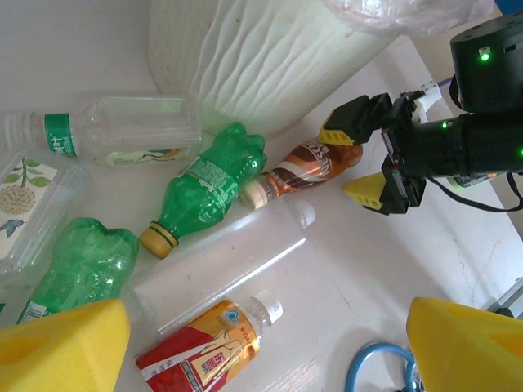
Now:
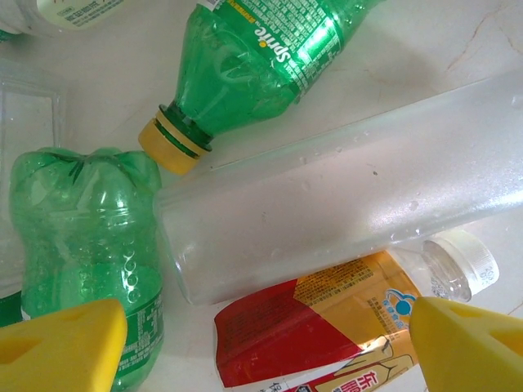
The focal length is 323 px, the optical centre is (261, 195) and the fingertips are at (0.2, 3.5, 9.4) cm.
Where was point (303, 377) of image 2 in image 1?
[183, 356]
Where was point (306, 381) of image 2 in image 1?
[186, 358]
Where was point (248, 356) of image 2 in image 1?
[155, 351]
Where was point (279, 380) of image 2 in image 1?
[170, 359]
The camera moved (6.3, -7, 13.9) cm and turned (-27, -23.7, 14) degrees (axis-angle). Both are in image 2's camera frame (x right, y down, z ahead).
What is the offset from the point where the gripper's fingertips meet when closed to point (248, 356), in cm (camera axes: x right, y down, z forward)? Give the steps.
In image 1: (155, 351)
Lens distortion: small
Without the rotation = (155, 351) rotated by (27, 23.7, -14) degrees = (315, 188)
Shift in y = 188 − 356 = -168 px
Pixels from centre = 188 − 195 = -7 px
Depth = (focal length × move down − pixels from centre × move ahead) / shift = (323 × (-7) − (-7) × 13.9) / (-168) = (-2261 − (-97.3)) / (-168) = -2163.7 / (-168) = 12.9 cm
Right of the camera = (x − centre x) × depth / focal length = (248 − 261) × 12.9 / 323 = -0.5 cm
Down from the camera = (y − centre y) × depth / focal length = (356 − 195) × 12.9 / 323 = 6.4 cm
From the fingertips = (right, down, depth) − fingertips = (-0.5, 6.4, 12.9) − (0.2, 3.5, 9.4) = (-0.7, 2.9, 3.5) cm
Between the fingers? no
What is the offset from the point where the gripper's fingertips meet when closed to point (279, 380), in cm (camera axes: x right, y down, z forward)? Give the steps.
In image 1: (170, 359)
Lens distortion: small
Without the rotation = (170, 359) rotated by (27, 23.7, -14) degrees = (329, 192)
Shift in y = 192 − 380 = -188 px
Pixels from centre = 192 − 195 = -3 px
Depth = (focal length × move down − pixels from centre × move ahead) / shift = (323 × (-7) − (-3) × 13.9) / (-188) = (-2261 − (-41.7)) / (-188) = -2219.3 / (-188) = 11.8 cm
Right of the camera = (x − centre x) × depth / focal length = (279 − 261) × 11.8 / 323 = 0.7 cm
Down from the camera = (y − centre y) × depth / focal length = (380 − 195) × 11.8 / 323 = 6.8 cm
From the fingertips = (right, down, depth) − fingertips = (0.7, 6.8, 11.8) − (0.2, 3.5, 9.4) = (0.5, 3.3, 2.4) cm
Between the fingers? no
